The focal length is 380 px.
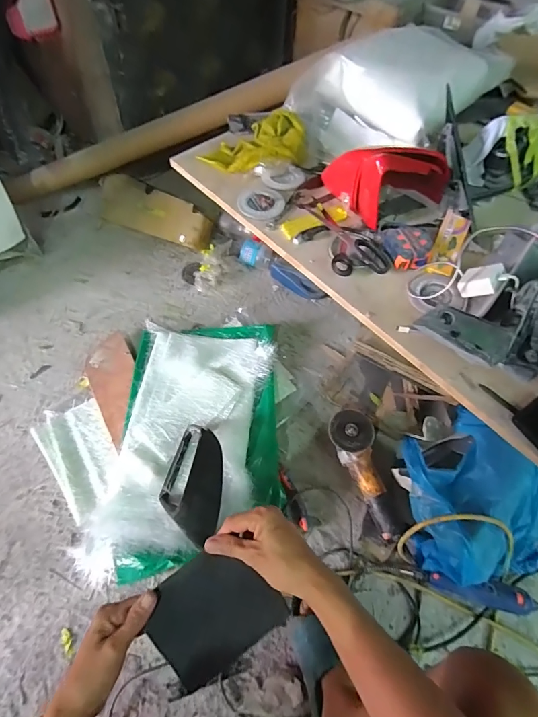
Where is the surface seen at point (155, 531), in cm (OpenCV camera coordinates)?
(-24.0, 36.3, 80.6)

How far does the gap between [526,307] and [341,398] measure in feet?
1.633

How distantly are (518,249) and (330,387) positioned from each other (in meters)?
0.514

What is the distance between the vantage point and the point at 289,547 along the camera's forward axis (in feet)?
1.310

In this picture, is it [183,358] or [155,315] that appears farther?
[155,315]

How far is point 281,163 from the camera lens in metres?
0.831

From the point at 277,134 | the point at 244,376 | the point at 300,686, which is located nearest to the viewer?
the point at 300,686

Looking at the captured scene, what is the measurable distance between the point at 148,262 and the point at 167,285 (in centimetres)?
11.6

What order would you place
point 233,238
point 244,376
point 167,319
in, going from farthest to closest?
1. point 233,238
2. point 167,319
3. point 244,376

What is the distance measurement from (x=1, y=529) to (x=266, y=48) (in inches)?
68.19

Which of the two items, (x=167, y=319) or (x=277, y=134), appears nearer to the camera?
(x=277, y=134)

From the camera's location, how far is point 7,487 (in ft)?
2.834

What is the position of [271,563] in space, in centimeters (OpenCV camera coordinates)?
(0.2, 21.4, 39.8)

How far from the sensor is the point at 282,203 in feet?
2.637

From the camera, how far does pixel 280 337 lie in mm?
1115

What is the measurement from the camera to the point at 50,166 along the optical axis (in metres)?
1.290

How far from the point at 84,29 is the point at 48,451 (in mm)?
1157

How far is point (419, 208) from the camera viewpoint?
81.9 cm

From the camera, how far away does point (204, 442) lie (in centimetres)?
79.5

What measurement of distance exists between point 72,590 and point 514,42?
1.811 m

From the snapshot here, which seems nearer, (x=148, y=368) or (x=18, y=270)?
(x=148, y=368)

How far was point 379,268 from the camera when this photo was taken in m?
0.703

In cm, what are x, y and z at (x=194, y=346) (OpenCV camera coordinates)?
(-20.3, -3.2, 104.6)
